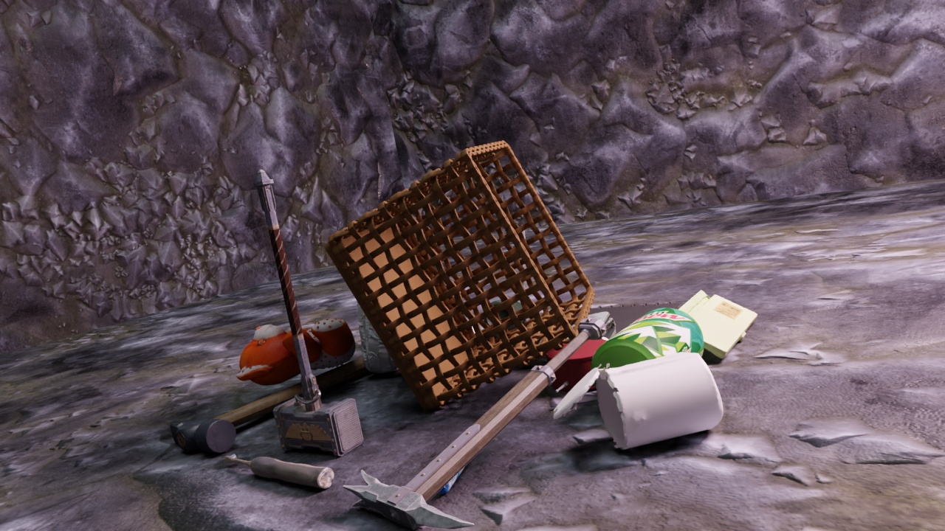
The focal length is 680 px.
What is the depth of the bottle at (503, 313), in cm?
118.3
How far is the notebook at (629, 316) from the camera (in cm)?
108.7
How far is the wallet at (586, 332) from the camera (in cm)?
96.2
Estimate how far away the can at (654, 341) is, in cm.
75.6
